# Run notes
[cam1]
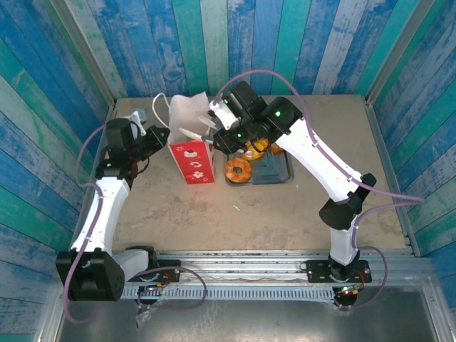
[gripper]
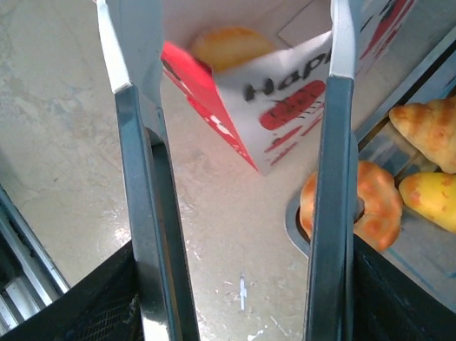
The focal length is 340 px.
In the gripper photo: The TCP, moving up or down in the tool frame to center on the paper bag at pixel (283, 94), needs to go 0.012 m up.
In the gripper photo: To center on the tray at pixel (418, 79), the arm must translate right.
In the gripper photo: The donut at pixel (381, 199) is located 0.288 m from the end effector's fingertips.
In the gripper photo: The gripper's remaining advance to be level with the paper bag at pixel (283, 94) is 0.092 m.
